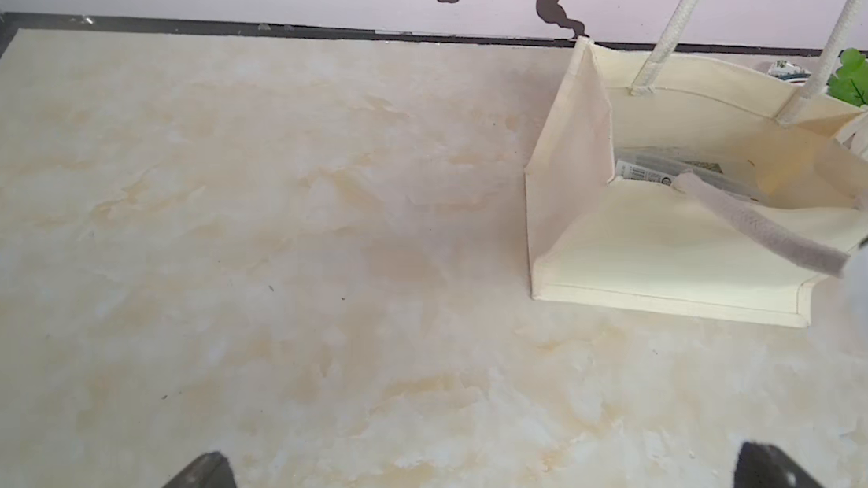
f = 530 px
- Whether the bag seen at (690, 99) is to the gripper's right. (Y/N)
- Y.
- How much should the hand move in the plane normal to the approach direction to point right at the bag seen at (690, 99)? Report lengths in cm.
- Right by 15.0 centimetres / down by 2.9 centimetres.
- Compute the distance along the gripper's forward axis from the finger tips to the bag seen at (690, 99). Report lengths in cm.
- Approximately 29.8 centimetres.
